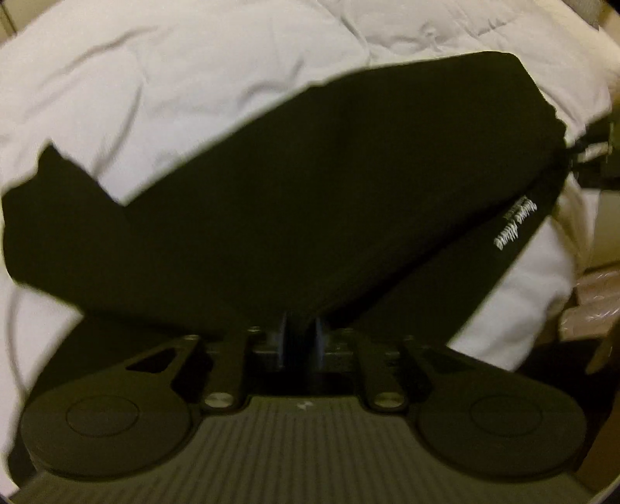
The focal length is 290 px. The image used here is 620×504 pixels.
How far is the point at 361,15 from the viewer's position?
355mm

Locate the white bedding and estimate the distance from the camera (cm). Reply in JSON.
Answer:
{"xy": [163, 78], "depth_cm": 29.8}

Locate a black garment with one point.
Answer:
(310, 202)

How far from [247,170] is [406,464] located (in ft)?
0.719

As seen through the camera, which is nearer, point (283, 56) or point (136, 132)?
point (136, 132)

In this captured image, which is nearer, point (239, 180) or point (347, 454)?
point (347, 454)

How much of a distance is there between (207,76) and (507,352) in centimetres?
45.4

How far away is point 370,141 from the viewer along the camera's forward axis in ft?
0.768

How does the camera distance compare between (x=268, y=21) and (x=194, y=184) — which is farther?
(x=268, y=21)

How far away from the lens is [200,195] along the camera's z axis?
0.213m

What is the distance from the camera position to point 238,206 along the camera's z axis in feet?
0.692

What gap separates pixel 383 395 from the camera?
6.2 cm

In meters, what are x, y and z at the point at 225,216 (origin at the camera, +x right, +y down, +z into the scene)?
(-0.059, -0.024, 0.207)

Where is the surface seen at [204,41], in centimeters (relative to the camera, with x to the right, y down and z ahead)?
(-14.5, -29.5, 31.9)

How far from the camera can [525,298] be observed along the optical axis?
23.5 cm

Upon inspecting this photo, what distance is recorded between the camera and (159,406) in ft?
0.178

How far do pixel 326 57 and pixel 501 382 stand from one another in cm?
40.4

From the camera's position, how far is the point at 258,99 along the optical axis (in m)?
0.305

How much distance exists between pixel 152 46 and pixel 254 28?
6.15 inches
